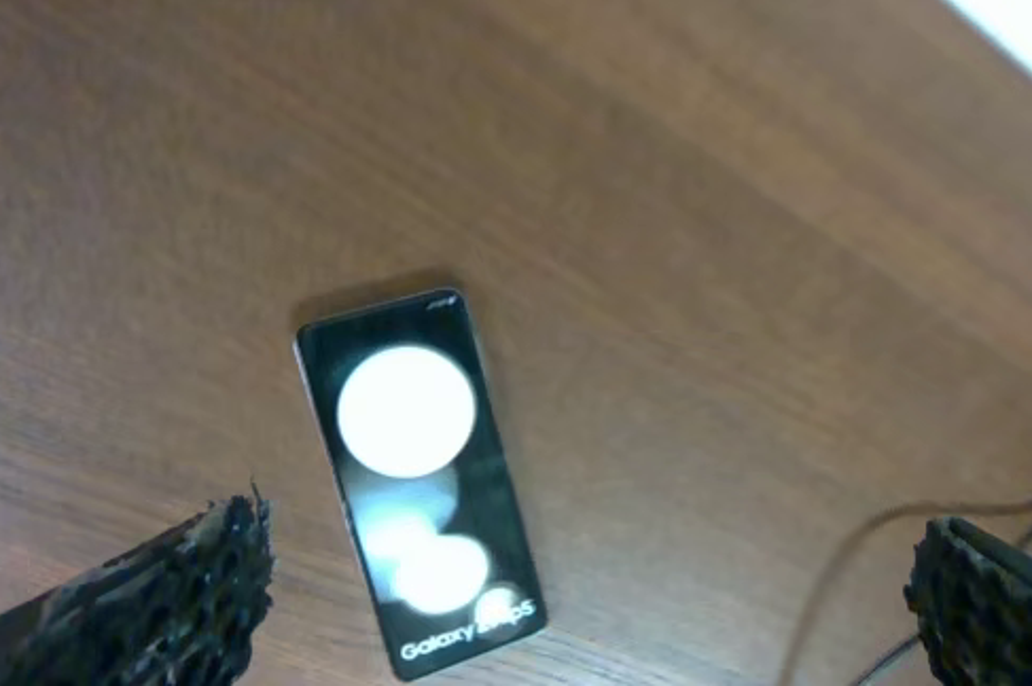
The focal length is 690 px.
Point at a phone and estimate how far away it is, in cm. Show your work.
Pixel: (388, 356)
Edges: (344, 506), (502, 457)
Size in the image = sqrt((502 - 344)^2 + (506 - 457)^2) = 165 px
Physical size ≈ 6.9 cm
Distance from the camera = focal length * physical size / size in the image = 690 * 6.9 / 165 = 28.9 cm
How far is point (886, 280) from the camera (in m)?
0.365
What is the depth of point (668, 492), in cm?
33.6
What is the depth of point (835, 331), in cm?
35.8
